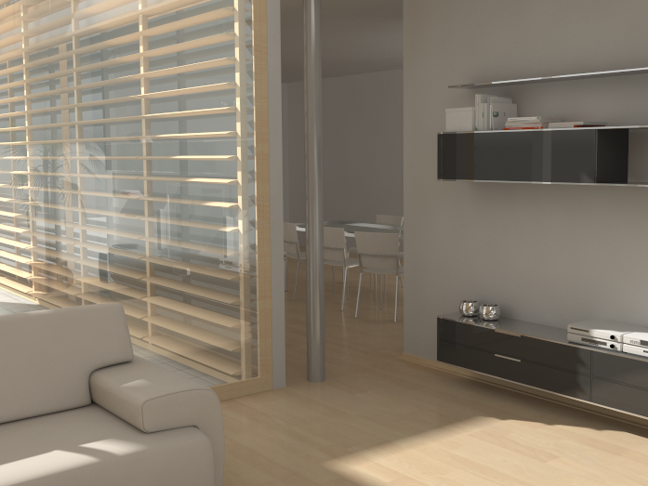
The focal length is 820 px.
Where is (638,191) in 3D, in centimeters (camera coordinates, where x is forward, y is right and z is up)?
(450, 173, 28)

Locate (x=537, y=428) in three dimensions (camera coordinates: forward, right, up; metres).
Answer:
(4.57, 1.19, -1.03)

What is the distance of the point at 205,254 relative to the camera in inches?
198

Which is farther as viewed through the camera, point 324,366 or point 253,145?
point 324,366

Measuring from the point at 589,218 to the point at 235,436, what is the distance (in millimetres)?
2368

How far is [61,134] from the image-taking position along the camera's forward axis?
4442 millimetres

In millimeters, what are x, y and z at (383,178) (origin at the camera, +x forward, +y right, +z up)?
(11940, 866, 932)

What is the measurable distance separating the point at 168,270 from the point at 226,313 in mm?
488

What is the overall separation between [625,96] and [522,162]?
0.67m

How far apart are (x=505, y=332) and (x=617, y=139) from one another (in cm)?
132

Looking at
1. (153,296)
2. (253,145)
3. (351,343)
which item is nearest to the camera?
(153,296)

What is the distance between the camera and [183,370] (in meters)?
5.00

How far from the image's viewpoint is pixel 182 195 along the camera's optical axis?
490 cm

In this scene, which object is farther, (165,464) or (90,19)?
(90,19)

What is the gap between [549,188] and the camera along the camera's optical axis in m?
4.98

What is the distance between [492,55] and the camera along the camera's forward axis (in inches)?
207

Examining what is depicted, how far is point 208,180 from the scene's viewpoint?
5.00 m

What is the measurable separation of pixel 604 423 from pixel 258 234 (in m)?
2.35

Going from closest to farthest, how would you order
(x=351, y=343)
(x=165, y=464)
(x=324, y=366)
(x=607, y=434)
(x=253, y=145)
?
(x=165, y=464), (x=607, y=434), (x=253, y=145), (x=324, y=366), (x=351, y=343)

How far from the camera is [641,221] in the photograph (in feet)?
14.8

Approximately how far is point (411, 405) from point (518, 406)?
2.11 ft

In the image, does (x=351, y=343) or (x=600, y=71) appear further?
(x=351, y=343)

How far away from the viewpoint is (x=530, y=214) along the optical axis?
16.8 feet
